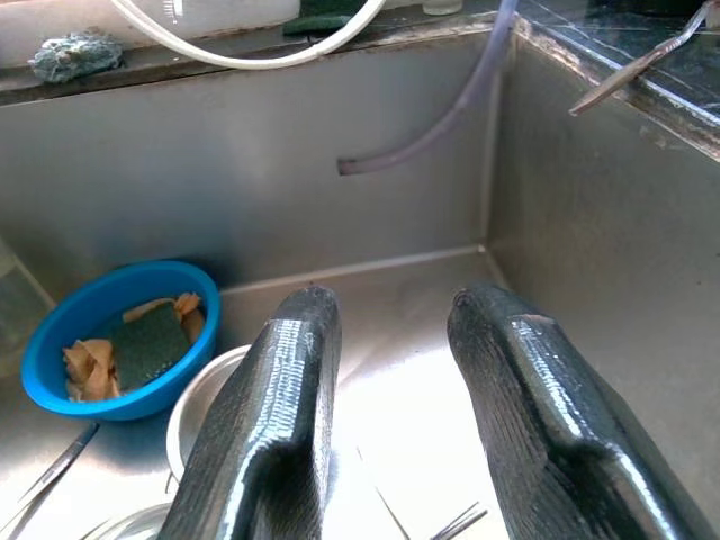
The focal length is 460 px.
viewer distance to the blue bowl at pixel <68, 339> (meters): 0.394
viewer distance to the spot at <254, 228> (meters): 0.424
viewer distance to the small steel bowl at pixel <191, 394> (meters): 0.340
